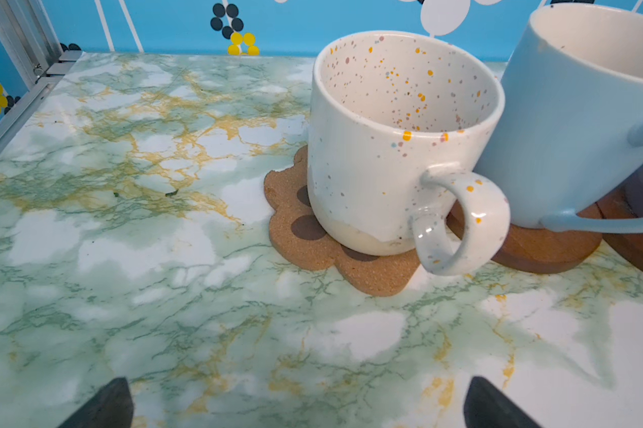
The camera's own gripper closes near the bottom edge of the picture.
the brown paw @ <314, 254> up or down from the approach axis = down
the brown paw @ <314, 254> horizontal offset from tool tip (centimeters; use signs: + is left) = -1.4
